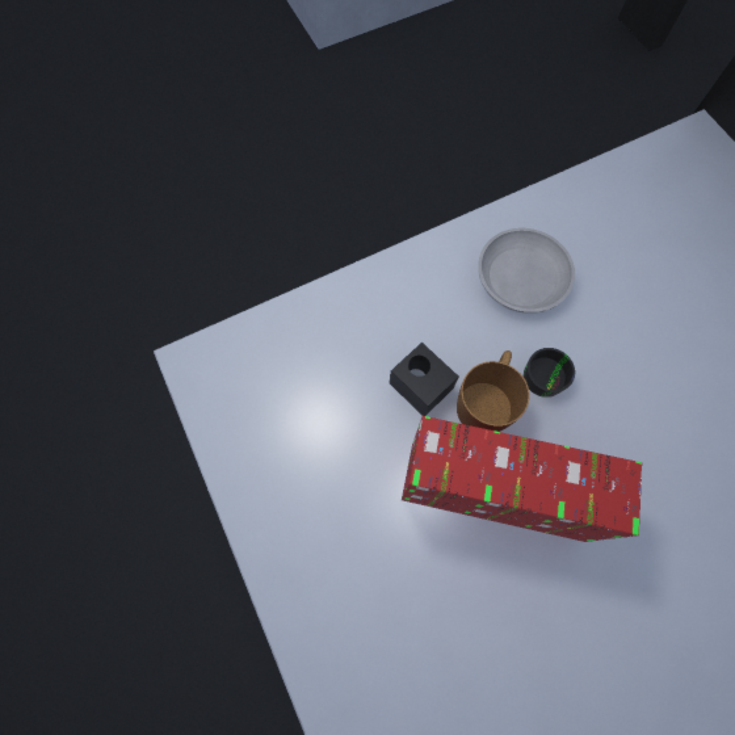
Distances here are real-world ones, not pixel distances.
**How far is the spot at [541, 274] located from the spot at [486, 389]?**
approximately 188 millimeters

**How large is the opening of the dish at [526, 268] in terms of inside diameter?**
approximately 119 millimeters

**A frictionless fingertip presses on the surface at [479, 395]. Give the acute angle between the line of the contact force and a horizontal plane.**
approximately 90 degrees

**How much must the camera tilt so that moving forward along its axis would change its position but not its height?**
approximately 70 degrees

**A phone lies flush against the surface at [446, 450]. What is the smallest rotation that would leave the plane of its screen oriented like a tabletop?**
approximately 0 degrees

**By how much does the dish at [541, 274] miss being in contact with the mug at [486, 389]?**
approximately 69 millimeters

